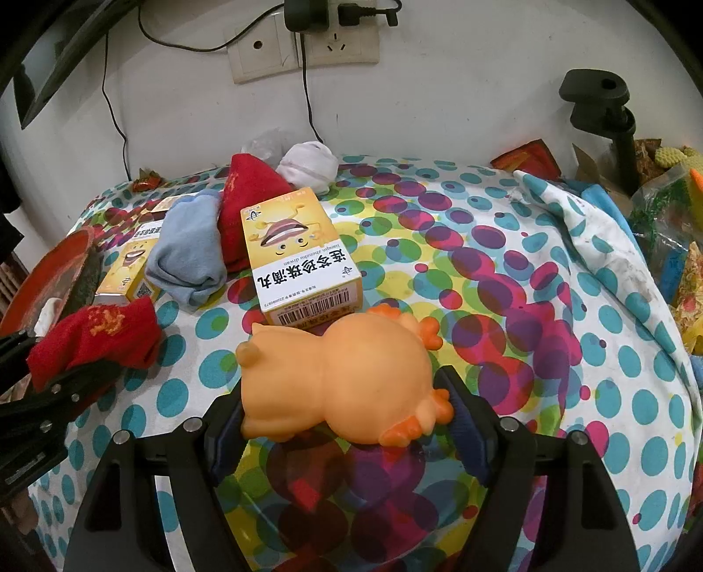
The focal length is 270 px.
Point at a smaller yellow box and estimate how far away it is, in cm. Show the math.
Location: (306, 275)
Opposite edges: (253, 276), (343, 244)
Size in the image = √((343 − 253)² + (276 − 244)²) = 96 px
True size ≈ 4.9 cm
Depth = focal length × true size / size in the image = 270 × 4.9 / 96 = 13.8 cm
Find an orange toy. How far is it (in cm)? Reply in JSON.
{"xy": [362, 378], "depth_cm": 8.2}
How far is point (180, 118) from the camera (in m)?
0.257
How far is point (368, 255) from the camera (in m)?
0.177
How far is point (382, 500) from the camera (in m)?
0.088
